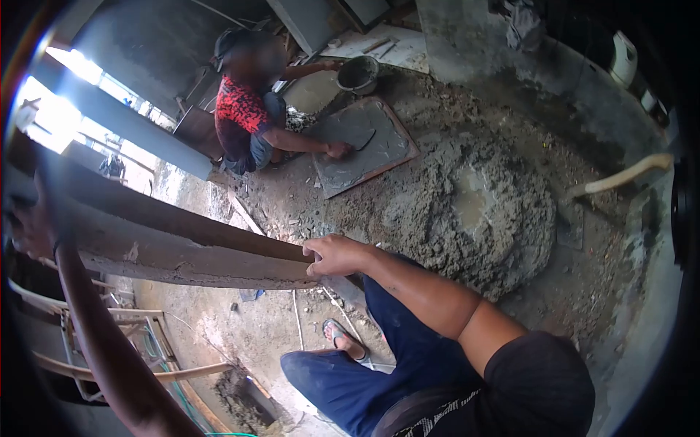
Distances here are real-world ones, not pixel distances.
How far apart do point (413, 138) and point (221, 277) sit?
3.233ft

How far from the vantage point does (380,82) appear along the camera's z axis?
3.990 feet

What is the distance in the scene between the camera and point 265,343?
112.8 centimetres

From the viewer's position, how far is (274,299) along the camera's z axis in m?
1.19

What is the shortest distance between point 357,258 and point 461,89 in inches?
45.78

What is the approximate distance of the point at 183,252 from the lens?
1.109ft

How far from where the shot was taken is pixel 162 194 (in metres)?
2.26

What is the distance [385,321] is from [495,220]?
0.58 m

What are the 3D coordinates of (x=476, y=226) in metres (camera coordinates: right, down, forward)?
(0.485, 0.046, 0.738)

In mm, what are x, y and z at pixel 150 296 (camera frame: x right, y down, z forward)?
(-2260, 953, 1703)

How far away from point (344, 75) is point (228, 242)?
1.11 metres

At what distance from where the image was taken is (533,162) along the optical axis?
0.76 metres

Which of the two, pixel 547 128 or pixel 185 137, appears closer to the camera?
pixel 547 128

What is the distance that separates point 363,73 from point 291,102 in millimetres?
535

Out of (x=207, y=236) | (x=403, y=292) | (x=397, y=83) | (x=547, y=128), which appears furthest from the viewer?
(x=397, y=83)

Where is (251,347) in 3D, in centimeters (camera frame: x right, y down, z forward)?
(-60.5, 84.9, 114.8)

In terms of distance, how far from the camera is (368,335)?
0.95 metres

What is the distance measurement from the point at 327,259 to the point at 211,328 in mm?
1554

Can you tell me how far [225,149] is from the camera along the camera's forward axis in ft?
3.38

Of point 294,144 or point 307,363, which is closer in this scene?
point 307,363

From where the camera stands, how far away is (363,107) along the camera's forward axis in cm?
116.9

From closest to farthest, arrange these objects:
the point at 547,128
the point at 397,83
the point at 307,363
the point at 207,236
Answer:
1. the point at 207,236
2. the point at 307,363
3. the point at 547,128
4. the point at 397,83
